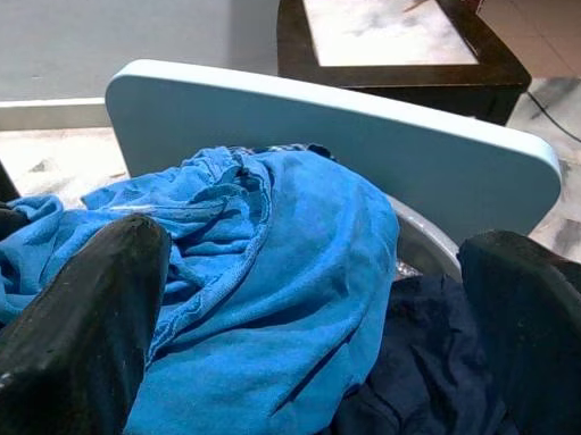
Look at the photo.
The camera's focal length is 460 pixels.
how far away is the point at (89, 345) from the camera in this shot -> 63mm
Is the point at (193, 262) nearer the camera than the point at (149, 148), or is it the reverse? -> the point at (193, 262)
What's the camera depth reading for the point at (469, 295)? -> 104mm
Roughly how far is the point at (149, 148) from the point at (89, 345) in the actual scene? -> 386mm
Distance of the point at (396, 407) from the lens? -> 254mm
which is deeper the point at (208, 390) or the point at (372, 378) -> the point at (372, 378)
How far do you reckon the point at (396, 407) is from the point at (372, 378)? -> 21mm
